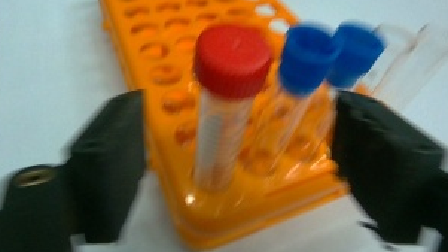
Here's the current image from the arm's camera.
Split the photo with one vertical cut so the blue cap at column 354, row 38 and the red cap at column 232, row 57 land in different parts: is the red cap at column 232, row 57 in the right or left part?
left
Turning the picture 90 degrees clockwise into portrait, which half would hold the blue cap at column 354, row 38, the top or bottom?
bottom
